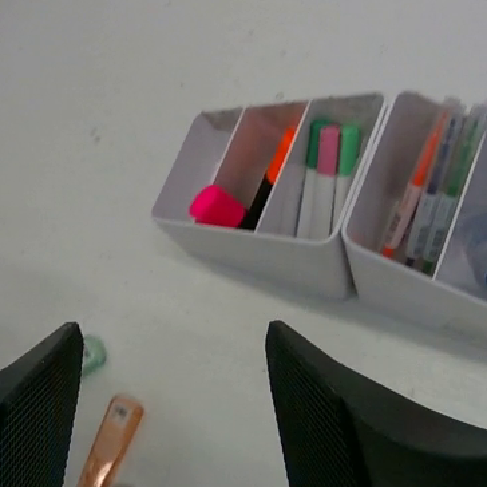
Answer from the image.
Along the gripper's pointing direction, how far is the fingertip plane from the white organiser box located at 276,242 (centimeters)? 11.7 cm along the approach axis.
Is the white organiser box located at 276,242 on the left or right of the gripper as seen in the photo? For the white organiser box located at 276,242, it's right.
